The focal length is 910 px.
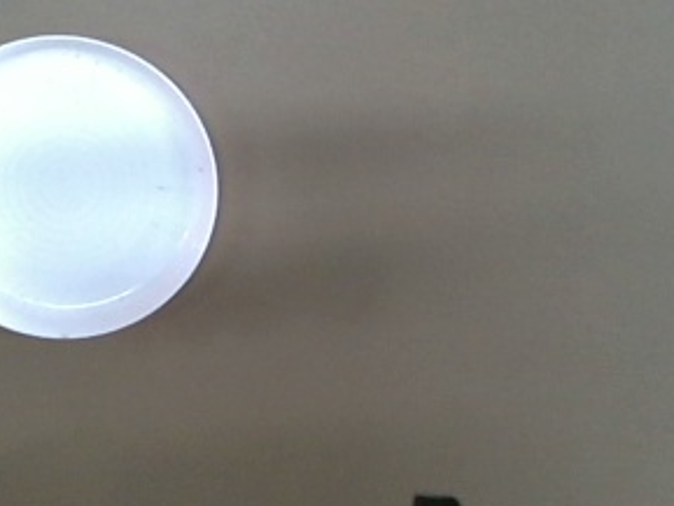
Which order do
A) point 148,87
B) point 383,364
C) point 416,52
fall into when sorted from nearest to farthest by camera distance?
point 148,87 < point 416,52 < point 383,364

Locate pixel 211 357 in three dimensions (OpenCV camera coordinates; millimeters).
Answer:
(-82, 67, 584)

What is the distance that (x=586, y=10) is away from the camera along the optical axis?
0.564 m

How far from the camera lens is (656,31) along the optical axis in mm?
577

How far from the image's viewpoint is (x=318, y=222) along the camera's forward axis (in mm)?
572

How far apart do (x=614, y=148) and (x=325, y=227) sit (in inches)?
7.46

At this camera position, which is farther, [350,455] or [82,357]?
[350,455]

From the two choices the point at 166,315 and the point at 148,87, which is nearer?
the point at 148,87

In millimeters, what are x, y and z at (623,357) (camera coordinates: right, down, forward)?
(189, 69, 638)

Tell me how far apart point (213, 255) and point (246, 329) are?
2.15 inches

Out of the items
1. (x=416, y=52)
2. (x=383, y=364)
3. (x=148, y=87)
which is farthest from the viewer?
(x=383, y=364)

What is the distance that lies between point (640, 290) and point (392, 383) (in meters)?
0.173

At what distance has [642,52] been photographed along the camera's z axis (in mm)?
579

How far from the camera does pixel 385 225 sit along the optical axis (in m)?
0.580

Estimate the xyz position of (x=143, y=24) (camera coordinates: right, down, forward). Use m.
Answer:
(-0.114, -0.135, 0.516)

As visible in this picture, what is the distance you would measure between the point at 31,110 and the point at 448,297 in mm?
289

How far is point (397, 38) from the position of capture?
1.796ft

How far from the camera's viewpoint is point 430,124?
567 mm

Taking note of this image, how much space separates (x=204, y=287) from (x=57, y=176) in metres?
0.116

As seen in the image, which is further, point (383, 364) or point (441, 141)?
point (383, 364)

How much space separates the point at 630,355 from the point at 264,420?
0.249 metres

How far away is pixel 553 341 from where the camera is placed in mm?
626

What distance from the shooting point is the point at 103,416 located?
582 millimetres
